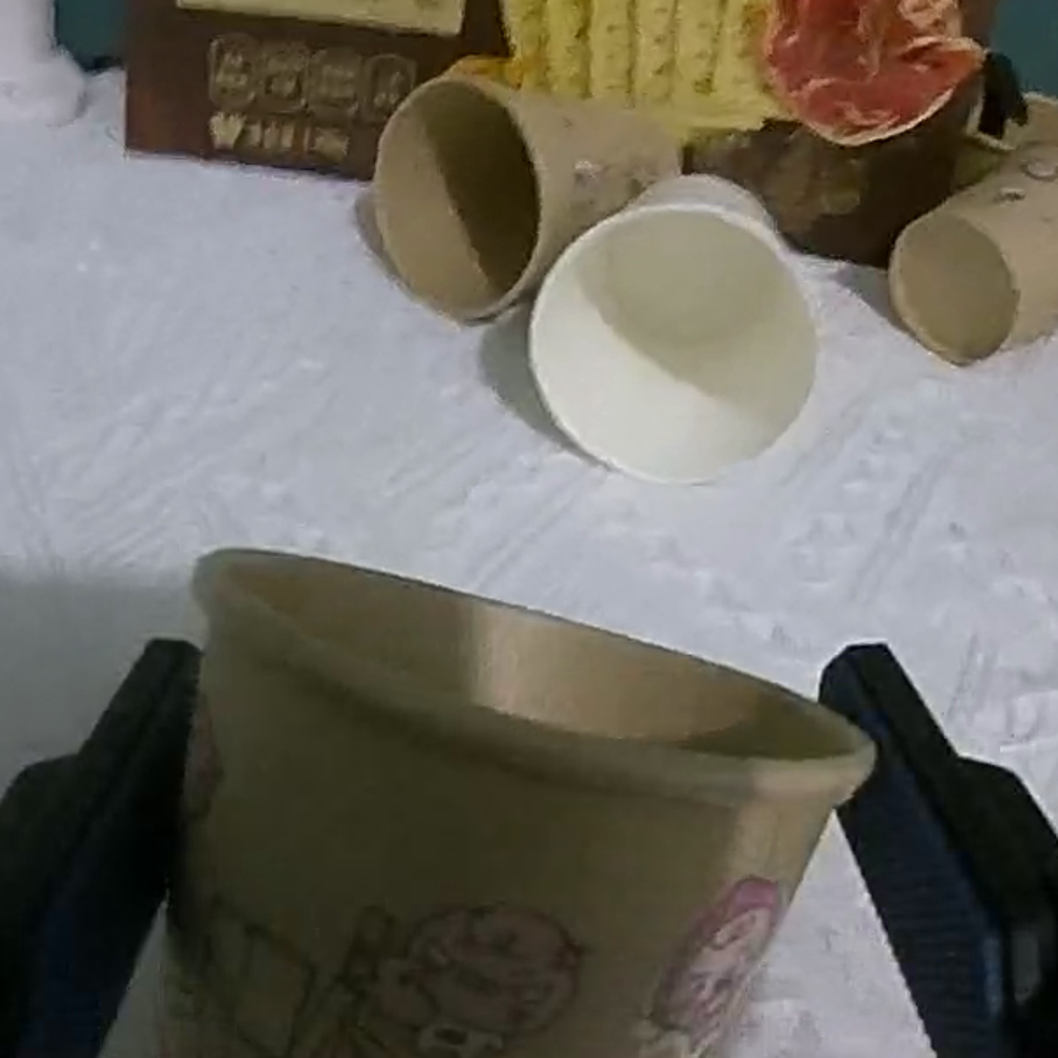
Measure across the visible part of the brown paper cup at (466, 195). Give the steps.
Actual size ≈ 8.1 cm
Endpoints: (389, 259), (582, 102)
Apparent size = sqrt((582 - 389)^2 + (259 - 102)^2) = 249 px
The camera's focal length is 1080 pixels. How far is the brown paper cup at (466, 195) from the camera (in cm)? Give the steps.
Distance from the camera = focal length * actual size / apparent size = 1080 * 8.1 / 249 = 35.1 cm
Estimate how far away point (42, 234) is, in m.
0.345
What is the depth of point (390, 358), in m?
0.309
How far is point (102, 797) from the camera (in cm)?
8.6
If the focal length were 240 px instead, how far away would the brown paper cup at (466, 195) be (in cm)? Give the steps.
Distance from the camera = focal length * actual size / apparent size = 240 * 8.1 / 249 = 7.8 cm
